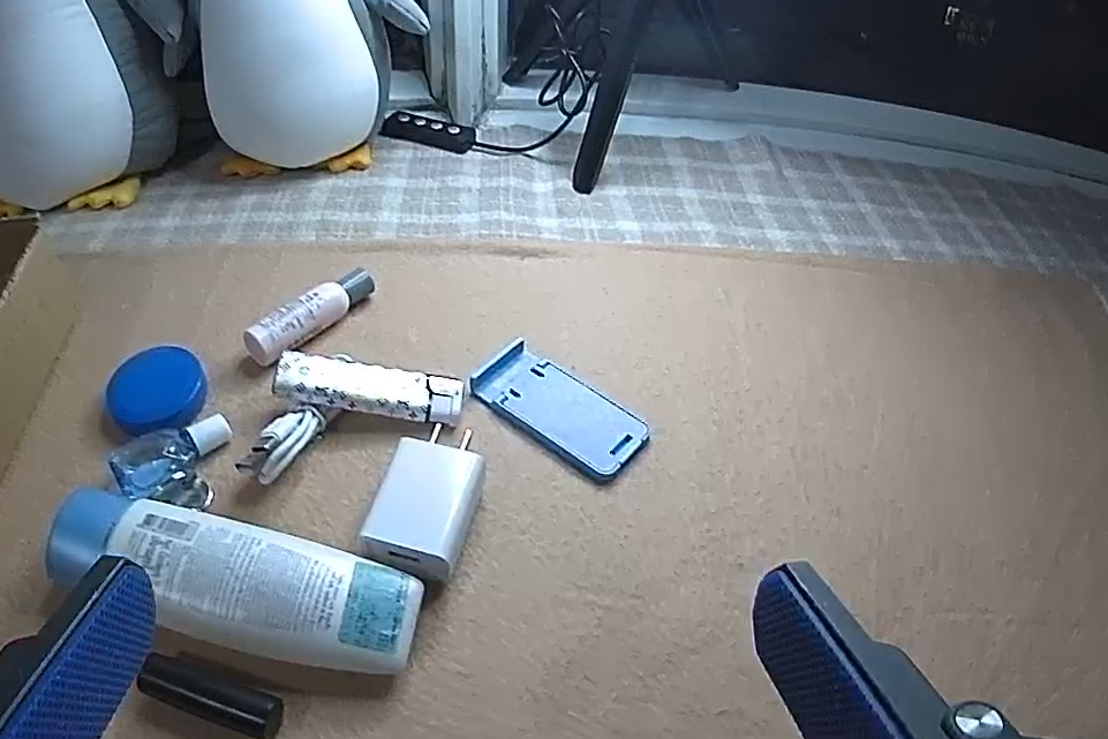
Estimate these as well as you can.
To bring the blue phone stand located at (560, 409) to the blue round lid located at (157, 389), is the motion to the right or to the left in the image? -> left
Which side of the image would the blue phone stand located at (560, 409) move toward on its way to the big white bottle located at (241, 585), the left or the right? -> left
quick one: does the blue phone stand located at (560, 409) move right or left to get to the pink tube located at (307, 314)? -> left
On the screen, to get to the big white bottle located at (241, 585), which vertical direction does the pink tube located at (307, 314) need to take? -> down
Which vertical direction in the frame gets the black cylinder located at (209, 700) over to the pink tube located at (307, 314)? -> up
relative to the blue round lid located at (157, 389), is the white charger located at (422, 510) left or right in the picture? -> right
